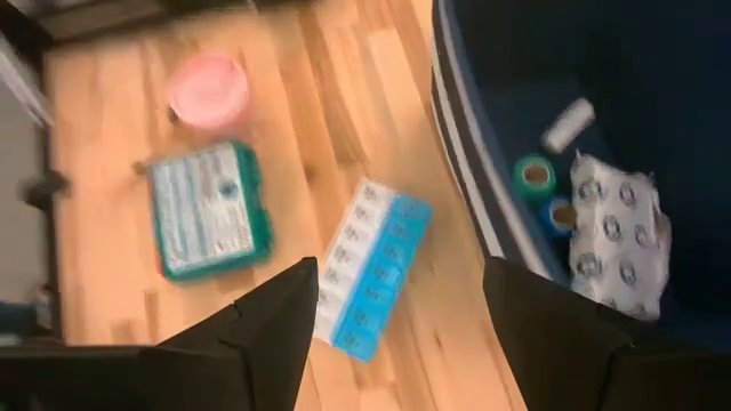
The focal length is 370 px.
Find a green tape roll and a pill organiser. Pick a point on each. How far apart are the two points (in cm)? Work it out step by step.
Green tape roll: at (533, 175), depth ~ 42.1 cm
Pill organiser: at (374, 246), depth ~ 42.2 cm
Difference in the image plane ~ 19.8 cm
Depth difference = 42.2 - 42.1 = 0.1 cm
Total distance = sqrt(difference in the image plane**2 + depth difference**2) = sqrt(19.8**2 + 0.1**2) = 19.8 cm
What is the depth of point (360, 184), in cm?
47.7
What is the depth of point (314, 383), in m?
0.418
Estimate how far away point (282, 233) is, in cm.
46.3
